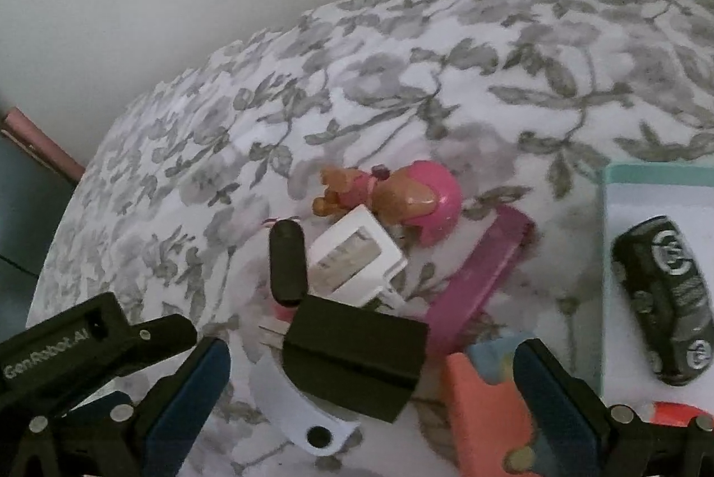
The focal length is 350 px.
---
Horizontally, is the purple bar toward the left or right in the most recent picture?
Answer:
right
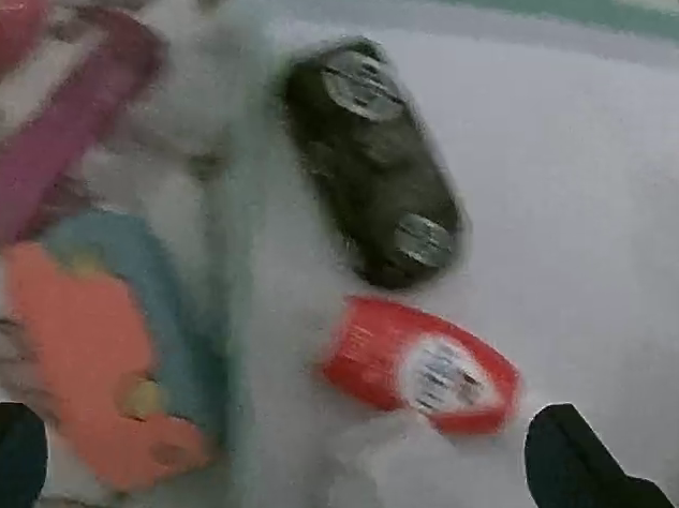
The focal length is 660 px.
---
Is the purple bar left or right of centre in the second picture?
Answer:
left
